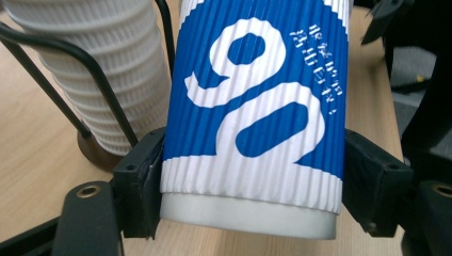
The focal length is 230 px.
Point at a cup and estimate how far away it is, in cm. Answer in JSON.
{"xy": [256, 112], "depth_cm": 6.1}
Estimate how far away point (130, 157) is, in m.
0.073
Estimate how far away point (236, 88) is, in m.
0.062
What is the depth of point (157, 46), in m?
0.158
